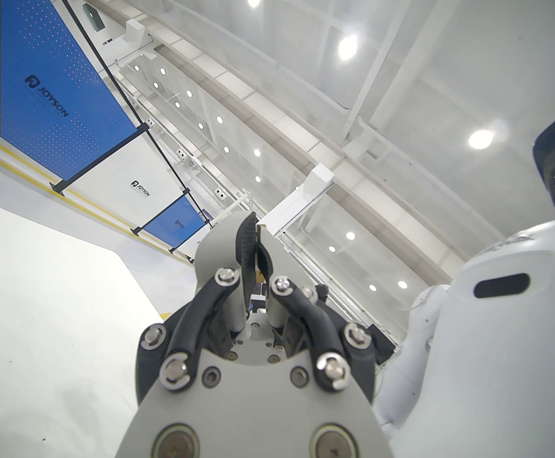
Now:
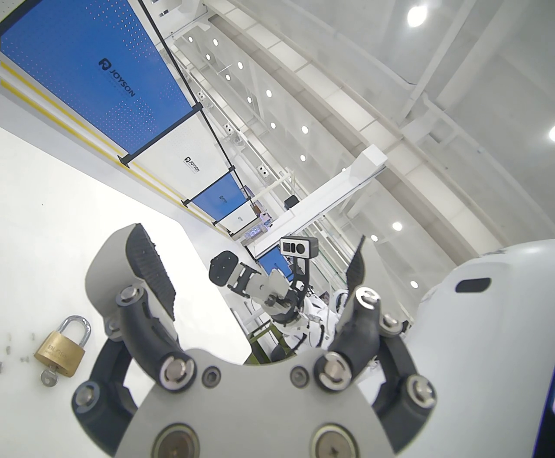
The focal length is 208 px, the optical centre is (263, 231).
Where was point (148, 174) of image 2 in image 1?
[88, 202]
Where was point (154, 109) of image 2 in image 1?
[92, 130]
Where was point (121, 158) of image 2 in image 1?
[54, 186]
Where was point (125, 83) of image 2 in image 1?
[56, 102]
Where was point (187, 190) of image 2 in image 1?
[137, 217]
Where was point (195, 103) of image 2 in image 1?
[140, 124]
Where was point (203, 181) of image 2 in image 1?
[155, 206]
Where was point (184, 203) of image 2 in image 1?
[134, 231]
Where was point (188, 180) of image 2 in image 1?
[137, 206]
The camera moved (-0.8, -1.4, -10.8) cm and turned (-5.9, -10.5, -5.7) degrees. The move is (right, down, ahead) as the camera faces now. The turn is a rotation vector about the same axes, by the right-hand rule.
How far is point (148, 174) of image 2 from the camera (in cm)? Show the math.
In image 1: (88, 202)
Lens distortion: too large to triangulate
Depth ≈ 275.8 cm
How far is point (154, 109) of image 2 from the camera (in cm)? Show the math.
In image 1: (92, 130)
Lens distortion: too large to triangulate
Depth ≈ 208.3 cm
